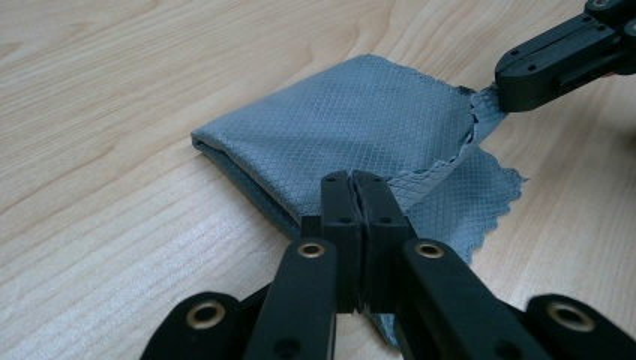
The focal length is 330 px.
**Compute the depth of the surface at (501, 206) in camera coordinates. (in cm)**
roughly 16.6 cm

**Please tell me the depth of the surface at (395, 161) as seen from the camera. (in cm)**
roughly 14.0 cm

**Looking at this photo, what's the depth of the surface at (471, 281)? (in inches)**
roughly 2.4 in

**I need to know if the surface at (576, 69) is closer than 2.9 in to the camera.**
no

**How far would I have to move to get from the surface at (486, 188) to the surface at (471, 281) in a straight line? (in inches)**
roughly 4.9 in

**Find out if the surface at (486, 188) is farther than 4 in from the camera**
yes

